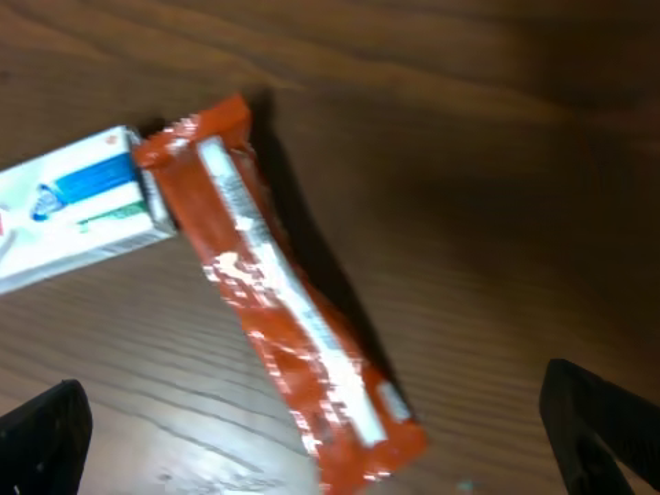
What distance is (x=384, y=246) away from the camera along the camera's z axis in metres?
0.208

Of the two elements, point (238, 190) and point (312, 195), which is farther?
point (312, 195)

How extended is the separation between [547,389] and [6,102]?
27.0 centimetres

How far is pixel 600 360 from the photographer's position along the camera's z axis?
0.201m

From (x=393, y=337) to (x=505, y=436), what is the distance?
6.5cm

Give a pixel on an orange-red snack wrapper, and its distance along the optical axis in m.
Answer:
[281, 301], 0.183 m

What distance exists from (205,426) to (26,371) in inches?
3.78

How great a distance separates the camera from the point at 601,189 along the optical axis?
0.670 ft

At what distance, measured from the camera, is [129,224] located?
7.43 inches

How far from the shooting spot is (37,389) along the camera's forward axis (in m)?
0.213

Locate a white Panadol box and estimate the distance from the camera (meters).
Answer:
(25, 241), 0.190 meters

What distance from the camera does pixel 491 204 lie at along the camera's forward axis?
0.677 feet

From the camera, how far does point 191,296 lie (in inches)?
8.33

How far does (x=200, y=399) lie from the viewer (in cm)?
20.9

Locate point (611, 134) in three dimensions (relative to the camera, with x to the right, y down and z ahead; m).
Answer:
(0.125, -0.051, 0.205)

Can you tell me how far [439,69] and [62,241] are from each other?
188 millimetres

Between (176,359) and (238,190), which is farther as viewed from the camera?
(176,359)

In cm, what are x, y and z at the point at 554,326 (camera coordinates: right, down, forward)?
(9.9, 3.5, 20.2)
